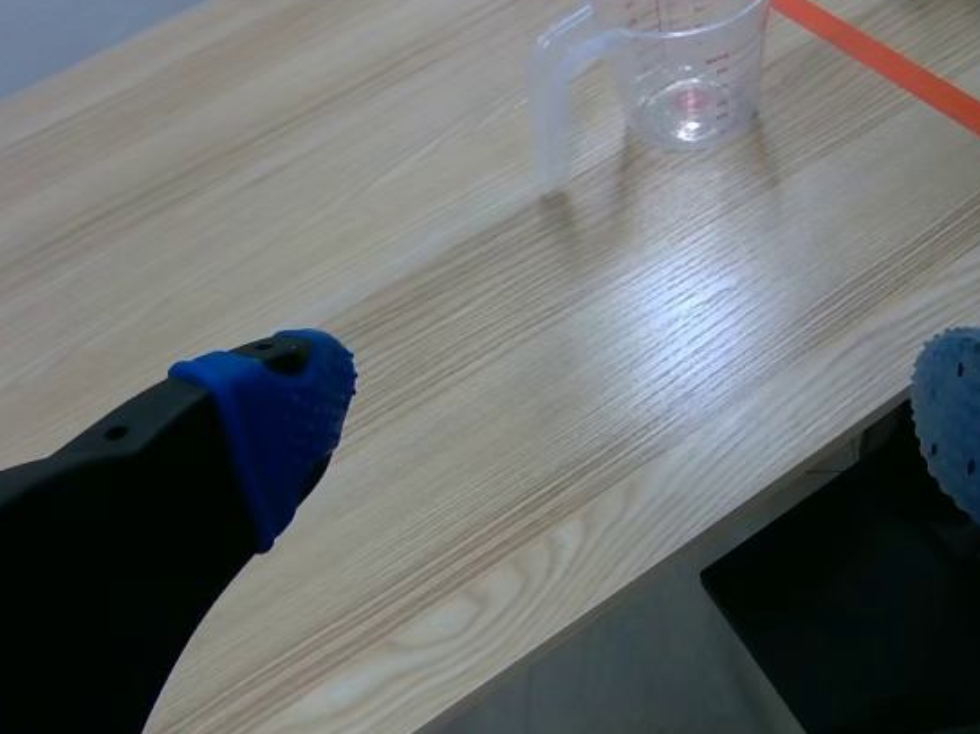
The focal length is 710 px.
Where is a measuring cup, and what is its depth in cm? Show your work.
Position in the image: (690, 80)
Endpoints: (529, 77), (766, 15)
Apparent span = sqrt((766 - 529)^2 + (77 - 15)^2) = 245 px
Actual span ≈ 11.6 cm
Depth = focal length * actual span / apparent span = 710 * 11.6 / 245 = 33.6 cm
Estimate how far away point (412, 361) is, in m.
0.351
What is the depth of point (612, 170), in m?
0.397
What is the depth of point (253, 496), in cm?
8.9
